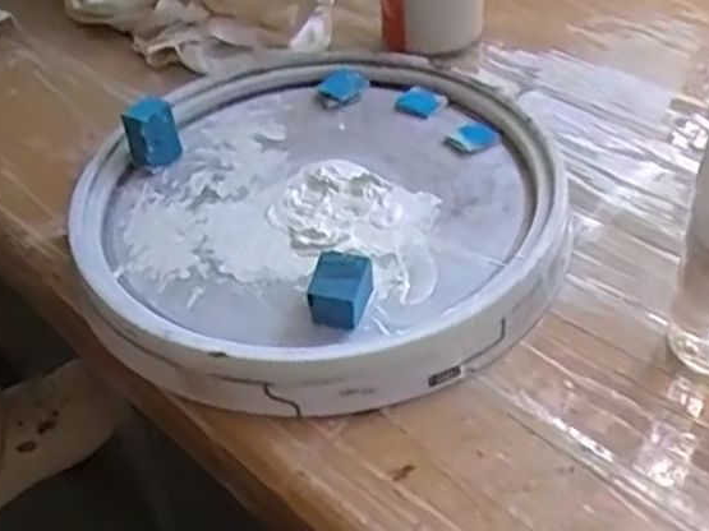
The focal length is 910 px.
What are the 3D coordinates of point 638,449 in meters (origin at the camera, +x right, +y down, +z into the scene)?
(0.134, 0.087, 0.435)

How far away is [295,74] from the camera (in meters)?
0.65

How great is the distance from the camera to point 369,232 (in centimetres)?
53.3

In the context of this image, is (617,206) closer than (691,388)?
No

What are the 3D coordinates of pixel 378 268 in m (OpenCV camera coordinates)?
(0.013, 0.002, 0.505)

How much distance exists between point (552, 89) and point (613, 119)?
0.162 feet

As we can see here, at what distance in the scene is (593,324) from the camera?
49.3 centimetres

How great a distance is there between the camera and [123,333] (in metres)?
0.47

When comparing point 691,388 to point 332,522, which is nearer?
point 332,522

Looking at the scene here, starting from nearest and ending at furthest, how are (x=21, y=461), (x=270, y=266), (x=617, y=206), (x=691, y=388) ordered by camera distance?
(x=691, y=388)
(x=270, y=266)
(x=617, y=206)
(x=21, y=461)

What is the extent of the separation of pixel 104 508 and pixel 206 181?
690 millimetres

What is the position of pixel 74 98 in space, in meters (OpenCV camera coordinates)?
(-0.226, -0.135, 0.723)

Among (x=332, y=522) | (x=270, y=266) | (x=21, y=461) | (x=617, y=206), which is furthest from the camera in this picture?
(x=21, y=461)

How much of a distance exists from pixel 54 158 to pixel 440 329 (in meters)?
0.33

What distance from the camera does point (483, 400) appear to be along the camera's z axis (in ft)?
1.52

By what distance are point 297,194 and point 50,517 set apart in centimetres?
74.3

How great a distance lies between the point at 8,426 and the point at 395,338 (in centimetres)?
74.9

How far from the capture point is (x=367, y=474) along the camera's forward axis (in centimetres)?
43.1

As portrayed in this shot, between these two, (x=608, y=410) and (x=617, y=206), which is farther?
(x=617, y=206)

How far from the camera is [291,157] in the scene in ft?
1.94

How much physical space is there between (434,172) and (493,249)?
0.07 m

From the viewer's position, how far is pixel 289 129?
0.61m

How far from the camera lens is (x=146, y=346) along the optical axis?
472 mm
